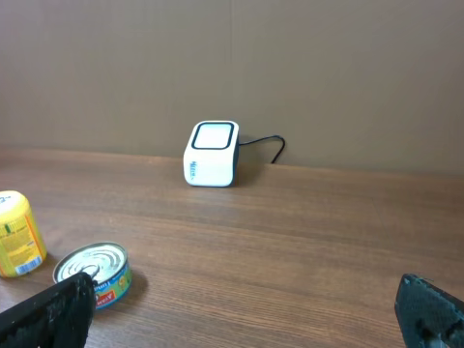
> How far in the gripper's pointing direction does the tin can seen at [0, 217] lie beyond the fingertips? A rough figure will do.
21 cm more.
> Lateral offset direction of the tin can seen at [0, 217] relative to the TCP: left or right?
My answer: left.
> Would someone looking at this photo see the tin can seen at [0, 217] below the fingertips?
No.
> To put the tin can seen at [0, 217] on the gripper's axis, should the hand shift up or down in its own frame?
Shift down.
